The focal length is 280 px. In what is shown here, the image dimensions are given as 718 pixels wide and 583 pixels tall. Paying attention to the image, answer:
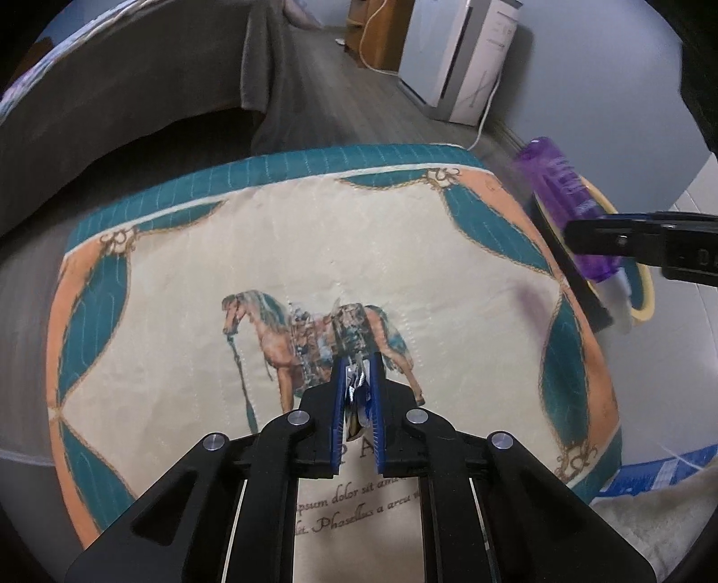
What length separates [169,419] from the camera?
0.135 m

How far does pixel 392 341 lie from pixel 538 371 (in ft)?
0.397

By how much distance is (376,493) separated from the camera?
0.440 feet

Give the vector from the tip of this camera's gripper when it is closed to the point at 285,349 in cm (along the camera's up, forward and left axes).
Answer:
(0.1, 4.1, 4.7)

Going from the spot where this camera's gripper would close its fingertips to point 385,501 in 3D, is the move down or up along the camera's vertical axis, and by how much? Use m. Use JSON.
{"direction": "down", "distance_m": 0.088}

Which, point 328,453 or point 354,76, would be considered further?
point 354,76

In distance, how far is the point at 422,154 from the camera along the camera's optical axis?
0.269 m

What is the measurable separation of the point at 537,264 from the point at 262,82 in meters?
0.589

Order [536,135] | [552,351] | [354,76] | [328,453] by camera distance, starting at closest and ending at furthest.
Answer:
1. [328,453]
2. [552,351]
3. [536,135]
4. [354,76]

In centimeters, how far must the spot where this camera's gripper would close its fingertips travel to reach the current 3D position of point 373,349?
4.9

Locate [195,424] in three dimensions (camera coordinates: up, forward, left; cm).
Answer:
(-8.1, 13.8, 10.3)

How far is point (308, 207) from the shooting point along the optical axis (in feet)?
0.731

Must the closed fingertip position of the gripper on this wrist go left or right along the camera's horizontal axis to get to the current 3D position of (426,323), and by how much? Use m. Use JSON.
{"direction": "right", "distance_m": 0.048}

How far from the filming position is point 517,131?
75.2 cm

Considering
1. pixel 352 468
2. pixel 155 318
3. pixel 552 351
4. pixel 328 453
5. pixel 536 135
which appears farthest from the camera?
pixel 536 135

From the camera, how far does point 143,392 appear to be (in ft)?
0.453

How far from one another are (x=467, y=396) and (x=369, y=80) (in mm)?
1354

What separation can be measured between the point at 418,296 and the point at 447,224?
0.265 ft

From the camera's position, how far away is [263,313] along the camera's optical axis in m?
0.180

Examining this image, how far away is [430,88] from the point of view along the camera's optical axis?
76.6 centimetres

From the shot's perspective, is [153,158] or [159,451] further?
[153,158]

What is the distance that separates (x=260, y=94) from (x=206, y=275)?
48.8cm

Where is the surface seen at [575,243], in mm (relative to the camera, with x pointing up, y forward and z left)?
(28, 113, -116)

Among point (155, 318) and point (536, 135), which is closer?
point (155, 318)

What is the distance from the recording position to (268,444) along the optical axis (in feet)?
0.200

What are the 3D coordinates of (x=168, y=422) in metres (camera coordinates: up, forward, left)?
(-0.082, 0.134, 0.124)

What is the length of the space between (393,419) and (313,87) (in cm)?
120.9
